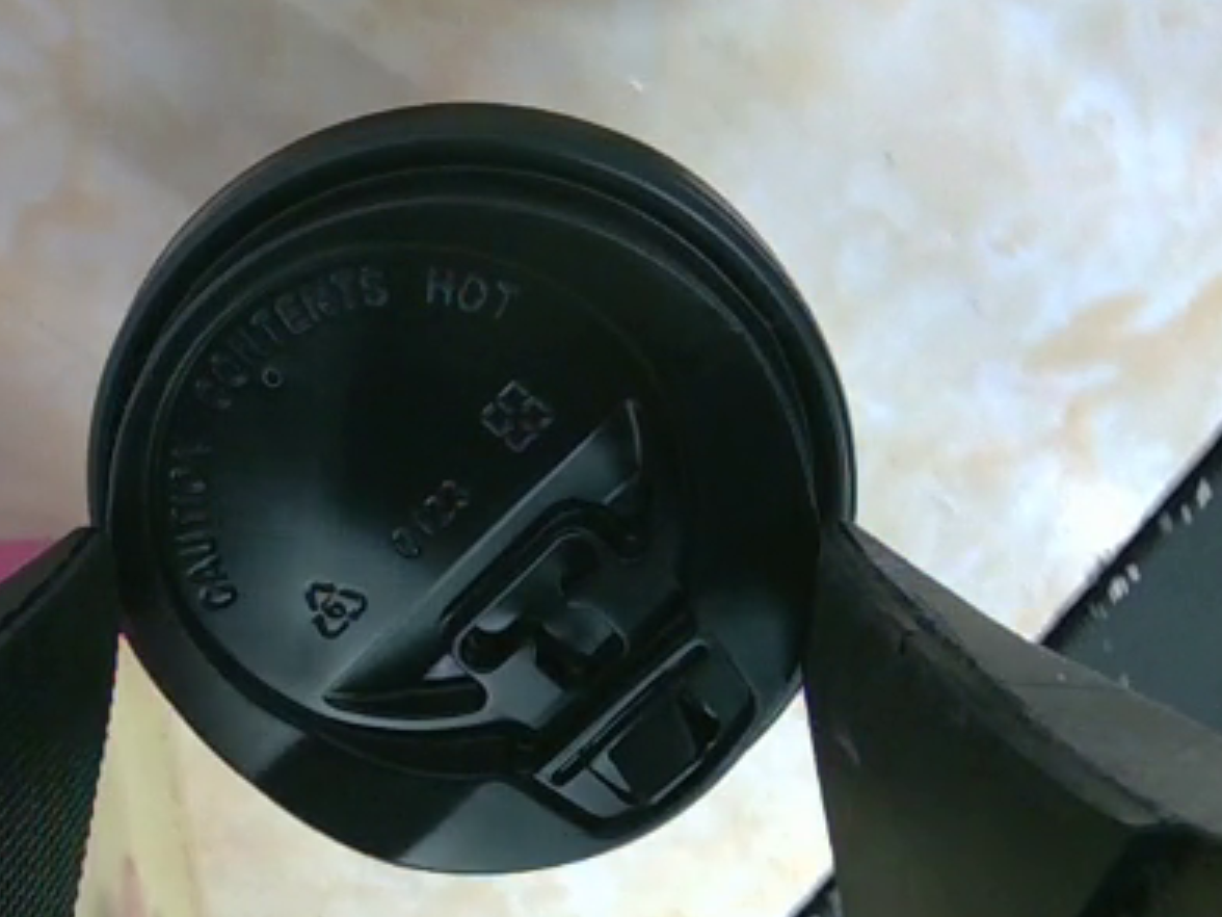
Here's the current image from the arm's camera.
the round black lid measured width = 86 millimetres.
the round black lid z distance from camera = 147 millimetres.
